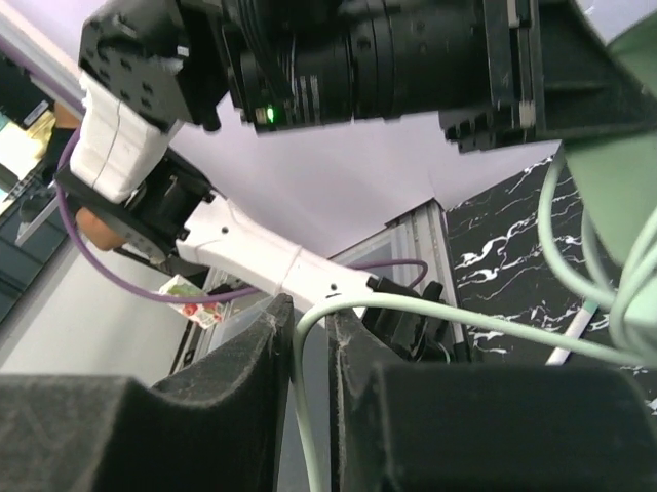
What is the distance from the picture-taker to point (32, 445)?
30 mm

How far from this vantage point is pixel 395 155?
67.2 cm

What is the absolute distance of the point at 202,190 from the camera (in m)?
0.442

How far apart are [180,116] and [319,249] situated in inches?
23.47

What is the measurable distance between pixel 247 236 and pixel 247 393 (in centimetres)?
36.6

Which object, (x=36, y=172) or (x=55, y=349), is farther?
(x=36, y=172)

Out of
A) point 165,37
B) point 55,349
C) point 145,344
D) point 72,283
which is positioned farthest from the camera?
point 145,344

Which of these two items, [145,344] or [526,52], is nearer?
[526,52]

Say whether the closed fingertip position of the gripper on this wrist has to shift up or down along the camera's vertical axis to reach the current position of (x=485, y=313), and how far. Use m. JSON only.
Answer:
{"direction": "down", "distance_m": 0.061}

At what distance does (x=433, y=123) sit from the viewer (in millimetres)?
633

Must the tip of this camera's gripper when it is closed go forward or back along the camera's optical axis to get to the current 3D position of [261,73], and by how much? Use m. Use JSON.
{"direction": "forward", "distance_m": 0.045}

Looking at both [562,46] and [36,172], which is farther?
[36,172]

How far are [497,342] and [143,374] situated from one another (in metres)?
2.241

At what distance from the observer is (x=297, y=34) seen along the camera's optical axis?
0.190 meters

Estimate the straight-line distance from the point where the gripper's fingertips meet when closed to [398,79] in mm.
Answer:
112

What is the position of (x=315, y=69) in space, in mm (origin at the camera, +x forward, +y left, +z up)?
(193, 6, 77)

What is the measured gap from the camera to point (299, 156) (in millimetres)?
680

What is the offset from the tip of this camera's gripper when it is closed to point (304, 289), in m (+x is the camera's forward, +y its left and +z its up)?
(0.280, 0.016, -0.023)

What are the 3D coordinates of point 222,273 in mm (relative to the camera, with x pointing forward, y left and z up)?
(1042, 248, -64)

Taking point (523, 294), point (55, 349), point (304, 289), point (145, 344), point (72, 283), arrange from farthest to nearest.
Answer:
point (145, 344) > point (72, 283) > point (55, 349) > point (523, 294) > point (304, 289)

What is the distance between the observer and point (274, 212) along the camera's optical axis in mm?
757

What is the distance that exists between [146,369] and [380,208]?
2.046 metres

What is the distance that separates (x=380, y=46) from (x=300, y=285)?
10.73 inches

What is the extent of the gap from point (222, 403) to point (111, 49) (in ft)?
0.694

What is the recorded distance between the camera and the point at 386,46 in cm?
19.2

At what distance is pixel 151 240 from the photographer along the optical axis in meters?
0.421

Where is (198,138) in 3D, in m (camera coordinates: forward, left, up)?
(0.666, 0.194, 0.160)
